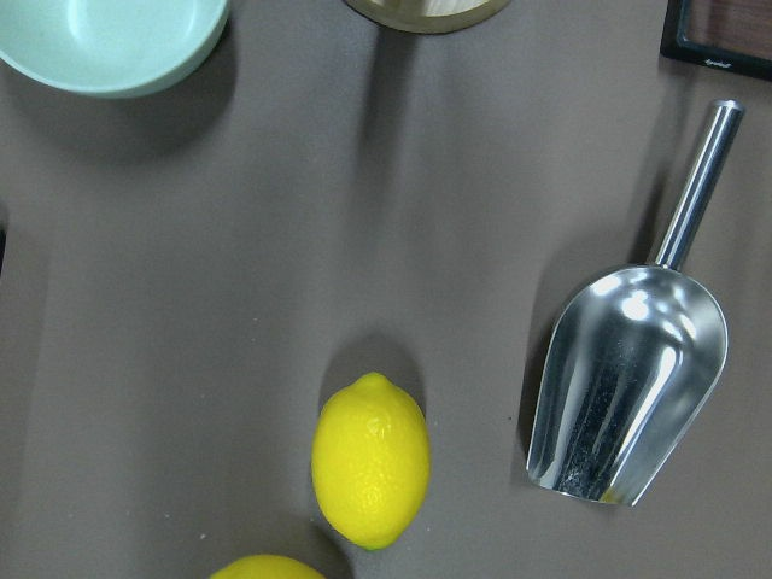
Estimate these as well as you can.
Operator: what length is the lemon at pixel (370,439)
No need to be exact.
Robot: about 4 inches
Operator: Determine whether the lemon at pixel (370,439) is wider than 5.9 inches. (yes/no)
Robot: no
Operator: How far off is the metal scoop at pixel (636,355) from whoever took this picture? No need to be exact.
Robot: about 13 inches
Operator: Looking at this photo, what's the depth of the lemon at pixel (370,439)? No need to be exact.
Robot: about 11 inches
